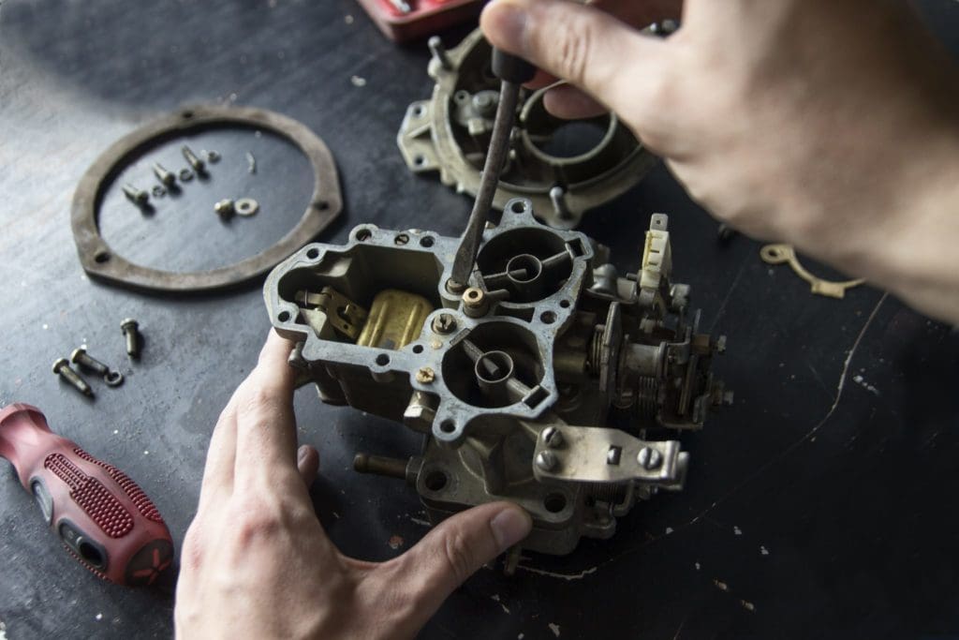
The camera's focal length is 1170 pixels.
Measure the width of the metal tool shaft from the image. Answer in inches.

approximately 0.2 in

How long is the rubber gasket, as best you can tell? Answer in inches.

approximately 4.3 in

Camera-to-rubber gasket range? Answer in inches.

approximately 18.0 in

please estimate depth for the metal tool shaft
Answer in inches.

approximately 14.0 in

